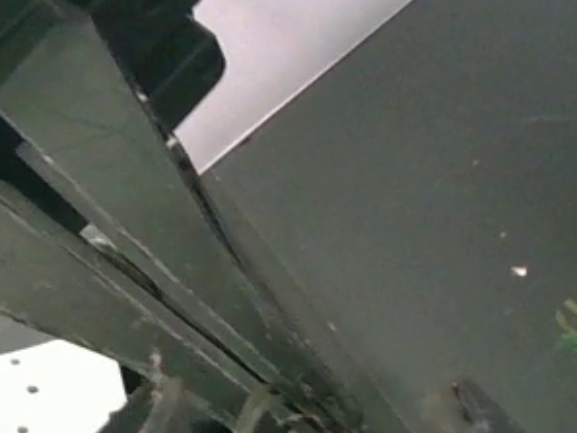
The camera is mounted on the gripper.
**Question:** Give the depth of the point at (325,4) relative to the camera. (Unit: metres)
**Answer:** 0.66 metres.

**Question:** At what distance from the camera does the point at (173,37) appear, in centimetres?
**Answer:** 16 centimetres.

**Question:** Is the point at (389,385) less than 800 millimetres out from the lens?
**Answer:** Yep.

